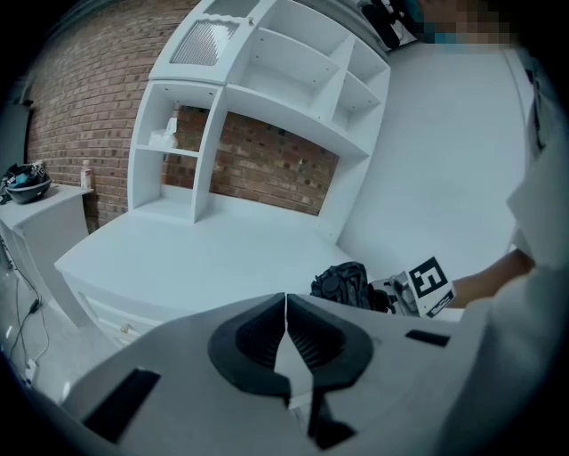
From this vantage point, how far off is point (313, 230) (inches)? 34.4 in
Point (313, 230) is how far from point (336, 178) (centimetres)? 36.9 cm
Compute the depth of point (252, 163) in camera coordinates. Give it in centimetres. 73.0 cm
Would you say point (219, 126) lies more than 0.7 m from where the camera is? Nope
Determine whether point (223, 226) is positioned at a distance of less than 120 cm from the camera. Yep
